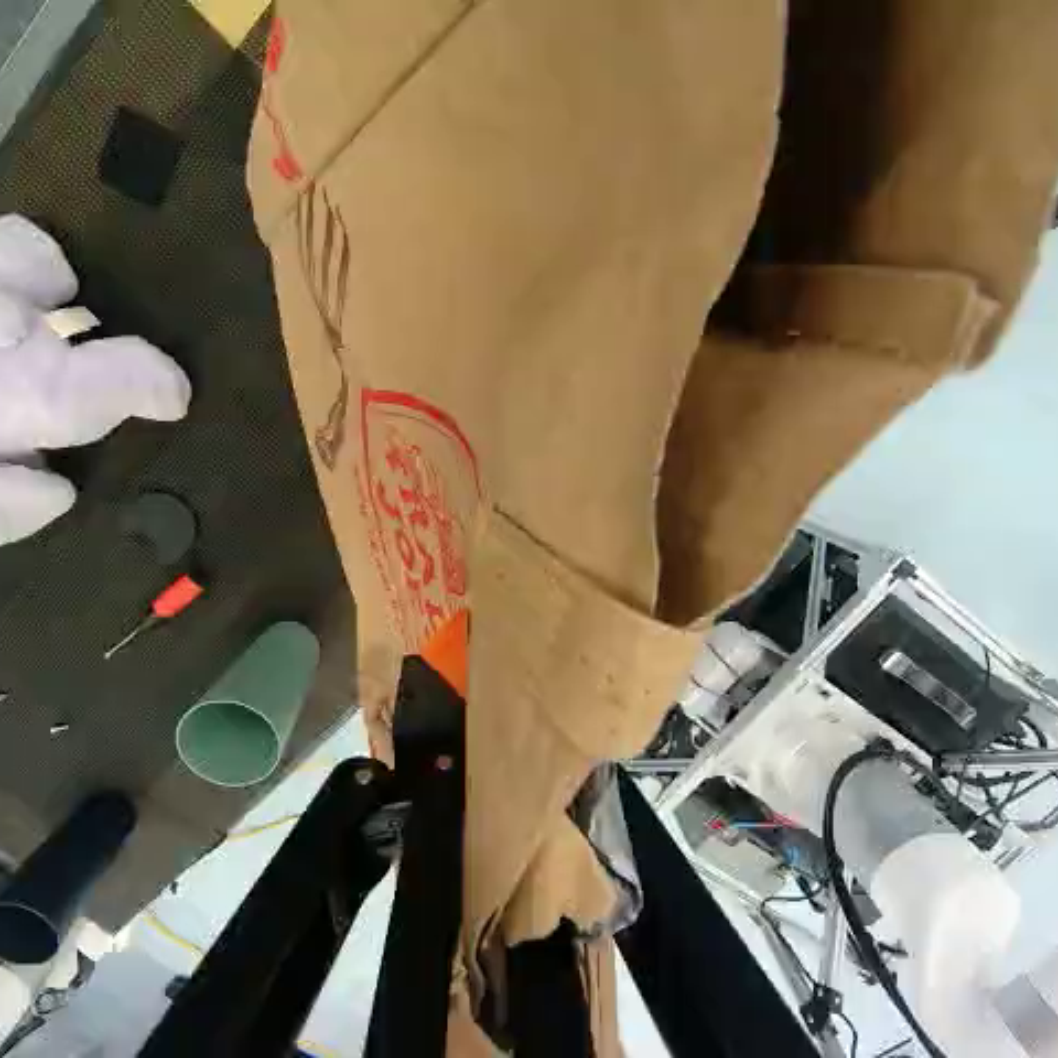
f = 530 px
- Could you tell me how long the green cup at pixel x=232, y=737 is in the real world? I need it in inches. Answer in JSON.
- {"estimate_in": 6.3}
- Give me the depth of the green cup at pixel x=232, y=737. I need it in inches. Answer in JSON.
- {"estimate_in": 19.0}
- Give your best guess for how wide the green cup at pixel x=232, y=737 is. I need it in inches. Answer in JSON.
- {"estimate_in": 3.2}
